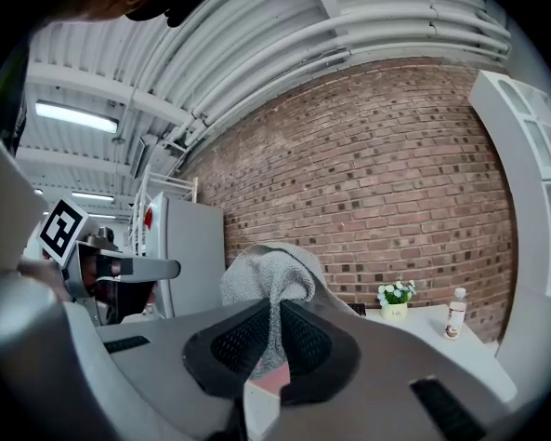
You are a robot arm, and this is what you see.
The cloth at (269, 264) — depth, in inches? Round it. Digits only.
4
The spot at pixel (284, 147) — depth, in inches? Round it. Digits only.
40
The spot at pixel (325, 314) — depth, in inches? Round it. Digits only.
3
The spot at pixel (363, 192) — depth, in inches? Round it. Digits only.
28
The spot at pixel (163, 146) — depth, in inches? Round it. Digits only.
61
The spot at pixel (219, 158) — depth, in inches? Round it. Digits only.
58
